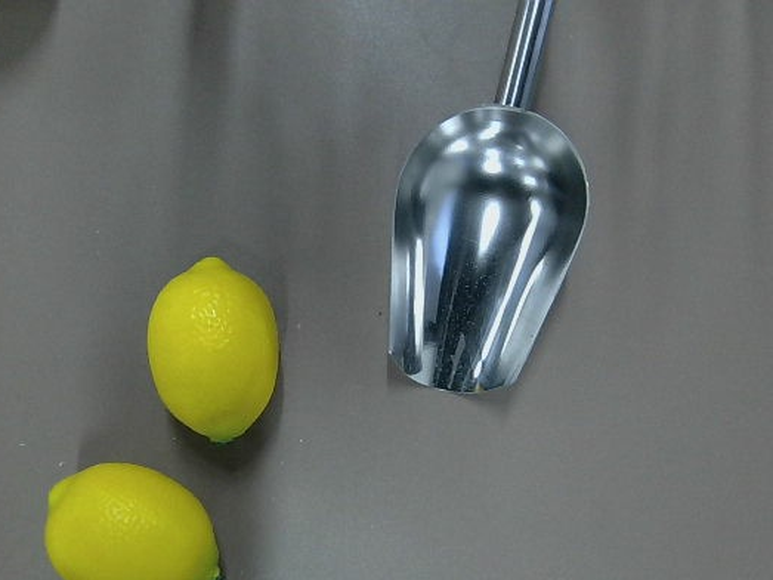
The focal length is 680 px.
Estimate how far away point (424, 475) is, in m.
0.381
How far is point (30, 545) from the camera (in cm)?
38.2
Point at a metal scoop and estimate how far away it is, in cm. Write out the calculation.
Pixel: (492, 203)
Edge pixels: (476, 391), (502, 71)
Apparent span = sqrt((502 - 476)^2 + (391 - 71)^2) = 321 px
Physical span ≈ 16.5 cm
Distance = focal length * physical span / apparent span = 680 * 16.5 / 321 = 35.0 cm
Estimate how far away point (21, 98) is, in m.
0.390
